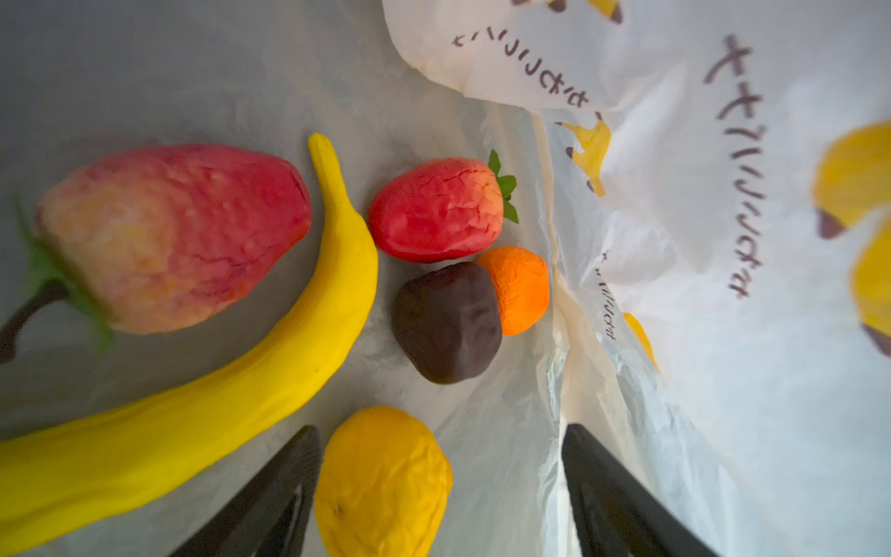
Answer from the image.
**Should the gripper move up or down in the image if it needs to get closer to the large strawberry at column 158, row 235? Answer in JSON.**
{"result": "up"}

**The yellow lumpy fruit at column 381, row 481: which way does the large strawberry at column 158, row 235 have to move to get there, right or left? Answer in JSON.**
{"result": "right"}

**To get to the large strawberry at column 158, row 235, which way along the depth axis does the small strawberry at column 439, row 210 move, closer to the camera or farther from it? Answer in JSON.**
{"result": "closer"}

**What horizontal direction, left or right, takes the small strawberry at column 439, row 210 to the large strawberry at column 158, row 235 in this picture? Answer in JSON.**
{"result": "left"}

